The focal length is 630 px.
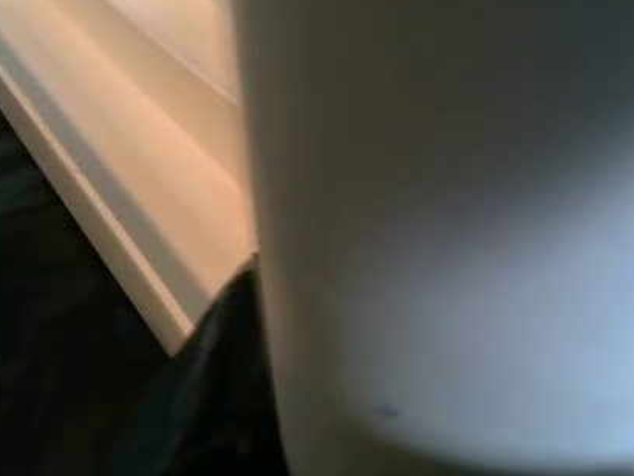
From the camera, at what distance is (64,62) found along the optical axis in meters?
0.27

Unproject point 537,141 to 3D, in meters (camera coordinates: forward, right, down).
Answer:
(0.044, 0.016, -0.007)

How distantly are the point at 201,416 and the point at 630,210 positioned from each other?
0.04 m

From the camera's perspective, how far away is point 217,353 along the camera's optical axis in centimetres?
6.8

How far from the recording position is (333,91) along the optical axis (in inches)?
1.88

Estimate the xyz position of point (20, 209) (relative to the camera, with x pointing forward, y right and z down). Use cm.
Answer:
(21.1, -9.5, -1.0)

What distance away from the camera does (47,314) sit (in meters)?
0.17

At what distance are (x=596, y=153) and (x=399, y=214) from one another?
1.6 centimetres

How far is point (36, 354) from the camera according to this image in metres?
0.17

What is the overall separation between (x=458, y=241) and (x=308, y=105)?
0.02 m

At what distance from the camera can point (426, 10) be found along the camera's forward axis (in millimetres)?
41

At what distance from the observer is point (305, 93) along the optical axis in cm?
5.0

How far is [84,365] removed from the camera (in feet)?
0.53

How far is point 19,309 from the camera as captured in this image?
0.581 feet

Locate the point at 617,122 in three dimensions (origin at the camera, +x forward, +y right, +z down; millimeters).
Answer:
(42, 22, -8)

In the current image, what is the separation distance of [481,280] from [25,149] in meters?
0.23

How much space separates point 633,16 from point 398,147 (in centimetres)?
1.9

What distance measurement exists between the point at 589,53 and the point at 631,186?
0.01 metres
